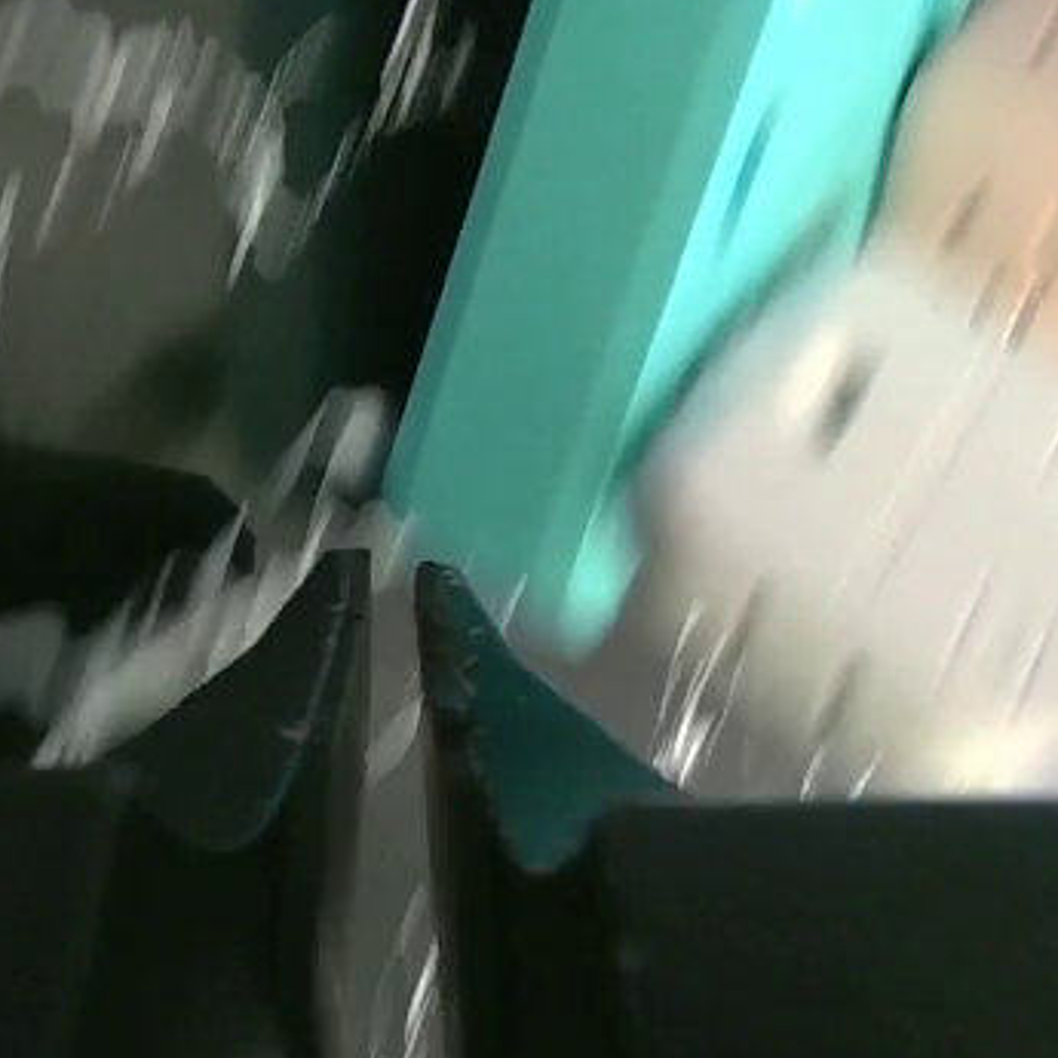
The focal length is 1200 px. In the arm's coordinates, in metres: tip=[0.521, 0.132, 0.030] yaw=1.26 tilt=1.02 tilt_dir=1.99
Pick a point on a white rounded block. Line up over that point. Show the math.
White rounded block: pixel (912, 516)
Going straight down, the gripper lands at: (304, 563)
Error right in the image ≈ 0.036 m
Error up in the image ≈ 0.012 m
Image right, in the arm's axes = (cos(yaw), sin(yaw)) = (cos(1.26), sin(1.26)) = (0.306, 0.952)
Image up, in the arm's axes = (-sin(yaw), cos(yaw)) = (-0.952, 0.306)
Move = error right × image right + error up × image up = 0.036 × (0.306, 0.952) + 0.012 × (-0.952, 0.306) = (0.000, 0.038) m
New position = tip + move = (0.521, 0.132) + (0.000, 0.038) = (0.521, 0.170) m
Length of the move = √(0.000² + 0.038²) = 0.038 m
Lined up to begin with (within 0.02 m)? 0.038 ≥ 0.02, so no
